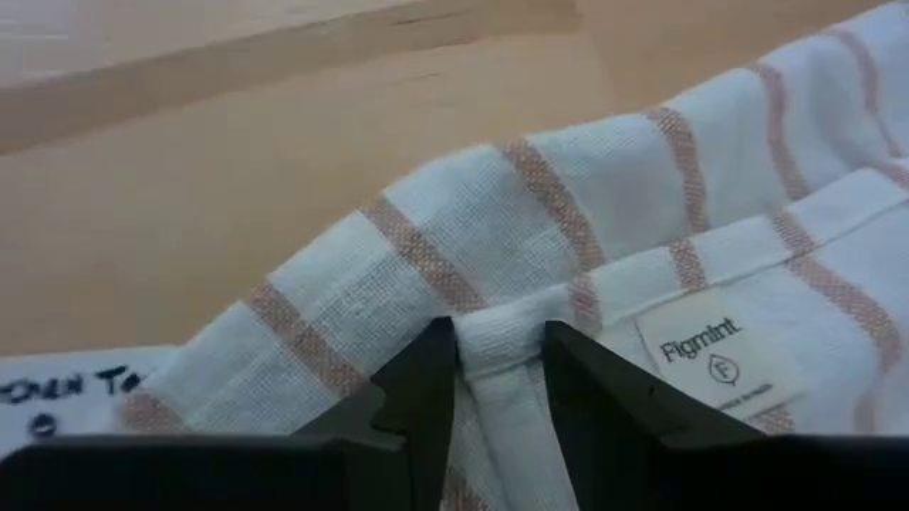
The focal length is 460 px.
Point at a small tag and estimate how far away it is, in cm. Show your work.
Location: (717, 364)
Endpoints: (664, 305), (764, 410)
Size in the image = sqrt((764 - 664)^2 + (410 - 305)^2) = 145 px
Physical size ≈ 3.1 cm
Distance = focal length * physical size / size in the image = 460 * 3.1 / 145 = 9.8 cm
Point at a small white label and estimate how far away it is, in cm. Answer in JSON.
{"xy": [58, 388], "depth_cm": 9.8}
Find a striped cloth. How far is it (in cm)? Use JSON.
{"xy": [730, 190], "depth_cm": 11.8}
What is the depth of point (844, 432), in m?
0.105
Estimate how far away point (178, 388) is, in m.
0.088
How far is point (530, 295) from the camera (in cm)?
10.4
